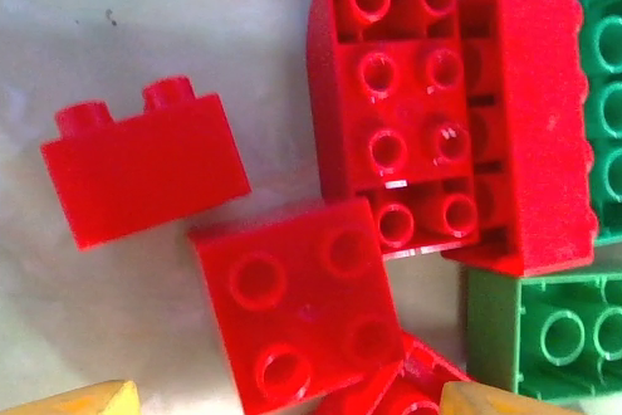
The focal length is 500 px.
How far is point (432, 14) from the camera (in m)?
0.106
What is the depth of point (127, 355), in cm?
11.6
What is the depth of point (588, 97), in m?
0.122
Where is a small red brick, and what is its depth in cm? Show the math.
Pixel: (145, 171)
Opposite edges: (54, 185), (230, 128)
Size in the image = √((230 − 54)² + (185 − 128)²) = 185 px
Real size ≈ 3.3 cm
Distance from the camera = focal length × real size ÷ size in the image = 500 × 3.3 ÷ 185 = 8.9 cm
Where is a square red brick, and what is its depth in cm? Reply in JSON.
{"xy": [295, 297], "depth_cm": 8.3}
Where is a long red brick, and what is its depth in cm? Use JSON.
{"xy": [390, 108], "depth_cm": 10.8}
